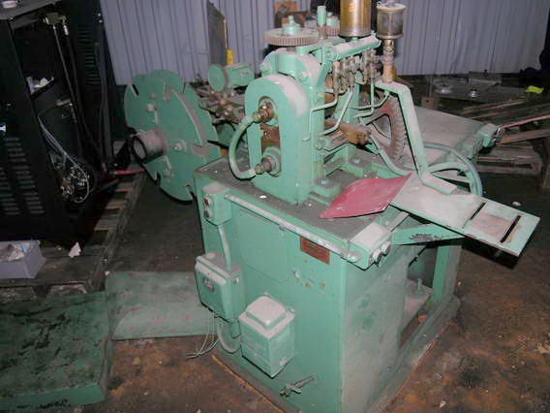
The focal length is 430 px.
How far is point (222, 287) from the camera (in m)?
1.505
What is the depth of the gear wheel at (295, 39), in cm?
122.0
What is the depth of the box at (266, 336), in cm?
142.8
